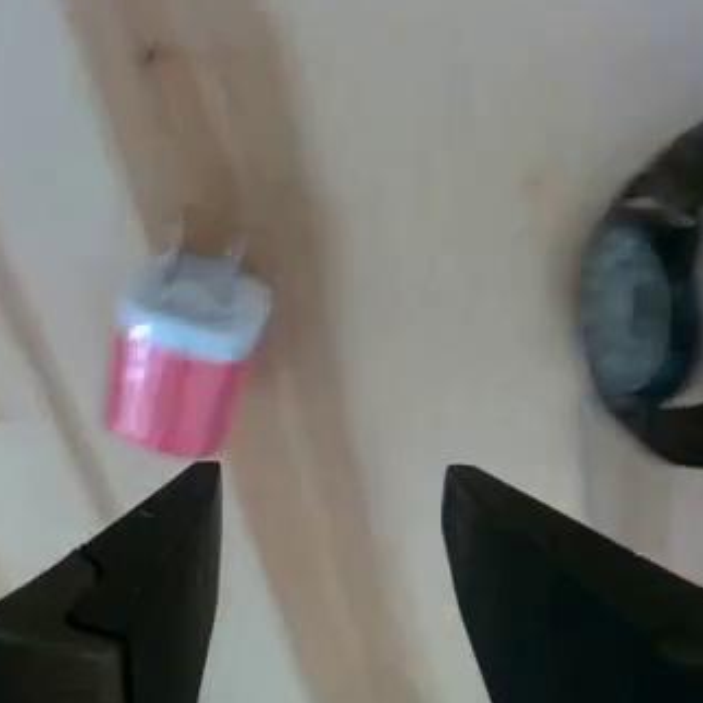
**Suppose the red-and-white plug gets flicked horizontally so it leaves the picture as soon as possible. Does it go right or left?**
left

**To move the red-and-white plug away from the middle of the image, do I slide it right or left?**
left

